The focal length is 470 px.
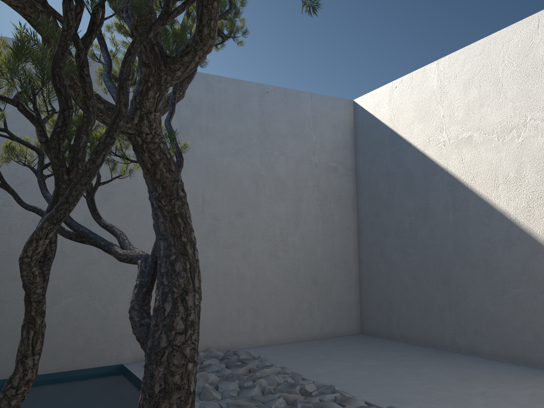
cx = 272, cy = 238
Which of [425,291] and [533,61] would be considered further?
[425,291]

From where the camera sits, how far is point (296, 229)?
510cm

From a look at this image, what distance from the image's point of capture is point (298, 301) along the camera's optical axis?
5.07 metres

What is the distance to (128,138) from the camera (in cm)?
144

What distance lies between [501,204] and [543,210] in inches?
13.9

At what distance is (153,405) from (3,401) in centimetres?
36

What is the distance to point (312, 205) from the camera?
17.1 ft

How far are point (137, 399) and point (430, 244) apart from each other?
300 centimetres

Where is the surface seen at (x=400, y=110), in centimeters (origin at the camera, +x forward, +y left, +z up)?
(492, -134, 133)

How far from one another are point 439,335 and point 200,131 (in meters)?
3.03

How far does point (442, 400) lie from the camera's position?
2.88m

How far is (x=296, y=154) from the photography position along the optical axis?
5.15 meters

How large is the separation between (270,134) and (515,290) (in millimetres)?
2784

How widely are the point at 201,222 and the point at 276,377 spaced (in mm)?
1826

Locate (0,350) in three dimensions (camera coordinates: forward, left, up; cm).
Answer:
(370, 214, -89)

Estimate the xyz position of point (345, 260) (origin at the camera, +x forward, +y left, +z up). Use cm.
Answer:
(541, -84, -26)

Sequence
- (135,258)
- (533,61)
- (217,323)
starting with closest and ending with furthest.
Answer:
(135,258) < (533,61) < (217,323)

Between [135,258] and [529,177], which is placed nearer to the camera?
[135,258]

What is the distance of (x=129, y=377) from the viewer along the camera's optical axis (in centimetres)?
384

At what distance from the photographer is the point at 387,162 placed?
509 centimetres

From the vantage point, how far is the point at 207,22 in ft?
4.06

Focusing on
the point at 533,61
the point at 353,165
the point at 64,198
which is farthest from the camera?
the point at 353,165

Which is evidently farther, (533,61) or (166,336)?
(533,61)
